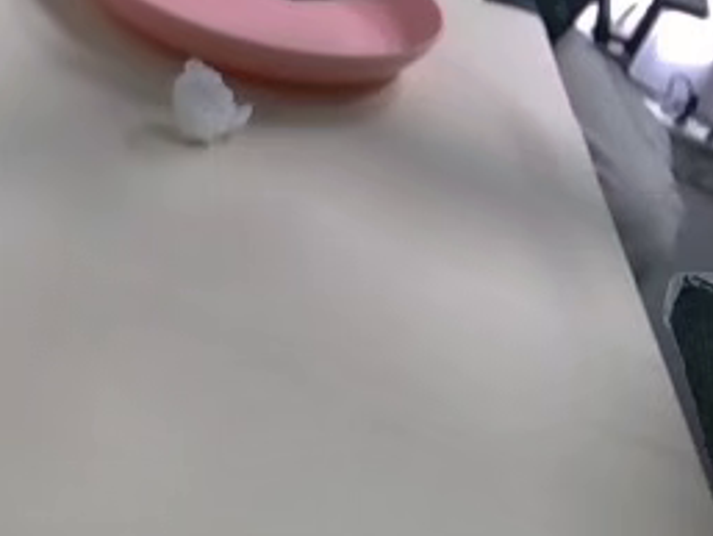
Depth reading at the spot at (x=381, y=315)? Reply in plain English.
Answer:
36.2 cm, roughly.
Depth reading at the spot at (x=633, y=426)? Reply in plain English.
Answer:
35.7 cm, roughly.
Depth reading at the spot at (x=334, y=484)? Reply in plain English.
Answer:
29.1 cm, roughly.
Depth reading at the spot at (x=281, y=423)? Reply in plain English.
Answer:
30.3 cm, roughly.
Depth reading at the spot at (x=473, y=429)? Reply in plain English.
Answer:
32.9 cm, roughly.
Depth reading at the spot at (x=159, y=229)? Reply in plain English.
Answer:
36.3 cm, roughly.
